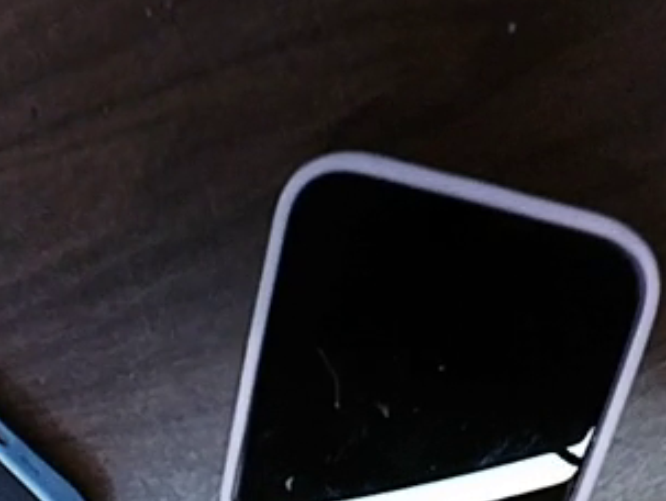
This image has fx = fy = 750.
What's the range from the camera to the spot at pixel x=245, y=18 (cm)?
about 15.3 cm

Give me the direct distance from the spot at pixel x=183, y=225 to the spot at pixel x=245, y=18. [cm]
about 4.8 cm

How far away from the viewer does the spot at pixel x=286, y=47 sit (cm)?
about 15.1 cm

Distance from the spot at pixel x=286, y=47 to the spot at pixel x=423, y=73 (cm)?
about 2.9 cm

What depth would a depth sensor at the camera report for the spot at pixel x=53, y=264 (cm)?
about 17.9 cm

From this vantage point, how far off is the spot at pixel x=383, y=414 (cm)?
about 15.2 cm

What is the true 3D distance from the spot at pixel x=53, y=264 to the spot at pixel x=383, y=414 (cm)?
about 8.9 cm

